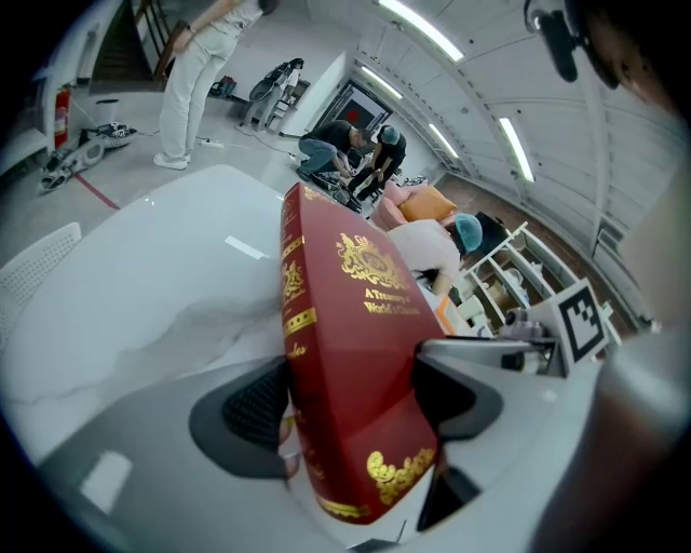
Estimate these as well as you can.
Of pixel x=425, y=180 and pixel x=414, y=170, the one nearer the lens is pixel x=425, y=180.
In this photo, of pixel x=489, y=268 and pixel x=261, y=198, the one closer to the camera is pixel x=261, y=198.
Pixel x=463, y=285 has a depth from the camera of 289 centimeters.
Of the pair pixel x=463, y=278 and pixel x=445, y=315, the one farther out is pixel x=463, y=278.
